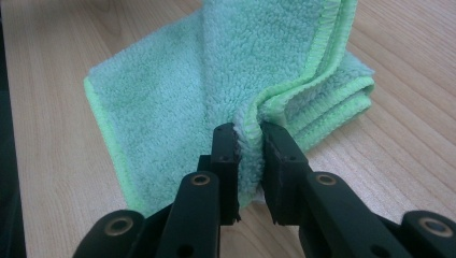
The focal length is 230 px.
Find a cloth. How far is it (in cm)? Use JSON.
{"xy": [177, 108], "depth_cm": 13.2}
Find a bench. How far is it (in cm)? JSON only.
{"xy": [47, 133], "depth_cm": 16.0}
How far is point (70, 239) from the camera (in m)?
0.125
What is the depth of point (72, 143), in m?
0.152
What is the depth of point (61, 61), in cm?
19.1
